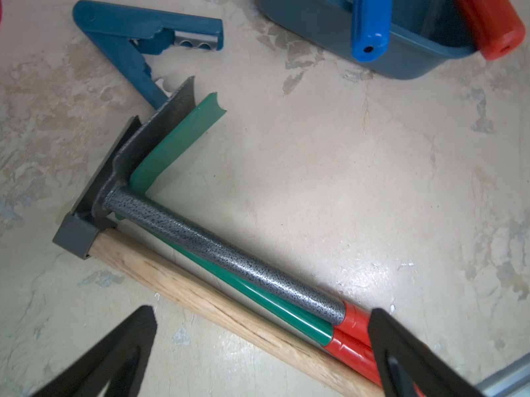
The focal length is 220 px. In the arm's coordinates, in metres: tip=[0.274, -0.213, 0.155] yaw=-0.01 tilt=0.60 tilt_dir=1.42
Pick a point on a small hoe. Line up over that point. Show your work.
Small hoe: at (224, 254)
Spot straight below the gripper: (254, 270)
Offset right in the image ~ -0.025 m
Offset up in the image ~ 0.013 m
Image right, in the arm's axes = (cos(yaw), sin(yaw)) = (cos(-0.01), sin(-0.01)) = (1.000, -0.010)
Image up, in the arm's axes = (-sin(yaw), cos(yaw)) = (0.010, 1.000)
Move = offset right * image right + offset up * image up = -0.025 * (1.000, -0.010) + 0.013 * (0.010, 1.000) = (-0.025, 0.013) m
New position = tip + move = (0.274, -0.213) + (-0.025, 0.013) = (0.249, -0.200) m
Distance to move = sqrt((-0.025)**2 + 0.013**2) = 0.028 m
Lined up to begin with (within 0.02 m)? 0.028 >= 0.02, so no
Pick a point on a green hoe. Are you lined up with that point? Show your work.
Green hoe: at (177, 137)
Spot straight below the gripper: (254, 270)
Offset right in the image ~ -0.067 m
Offset up in the image ~ 0.105 m
Image right, in the arm's axes = (cos(yaw), sin(yaw)) = (cos(-0.01), sin(-0.01)) = (1.000, -0.010)
Image up, in the arm's axes = (-sin(yaw), cos(yaw)) = (0.010, 1.000)
Move = offset right * image right + offset up * image up = -0.067 * (1.000, -0.010) + 0.105 * (0.010, 1.000) = (-0.066, 0.106) m
New position = tip + move = (0.274, -0.213) + (-0.066, 0.106) = (0.208, -0.107) m
Distance to move = sqrt((-0.066)**2 + 0.106**2) = 0.125 m
Lined up (within 0.02 m)? 0.125 >= 0.02, so no
